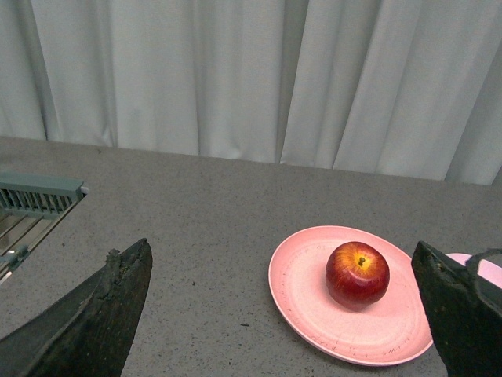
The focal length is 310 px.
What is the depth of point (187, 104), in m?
0.706
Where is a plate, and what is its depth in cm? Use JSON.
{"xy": [384, 334], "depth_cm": 38.4}
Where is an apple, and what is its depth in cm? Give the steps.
Position in the image: (358, 272)
Endpoints: (357, 242), (357, 309)
Span in pixels = 309 − 242 = 67 px
Actual span ≈ 8.4 cm
Depth = focal length × actual span / span in pixels = 310 × 8.4 / 67 = 38.9 cm
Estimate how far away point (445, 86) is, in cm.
62.3
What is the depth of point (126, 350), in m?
0.085
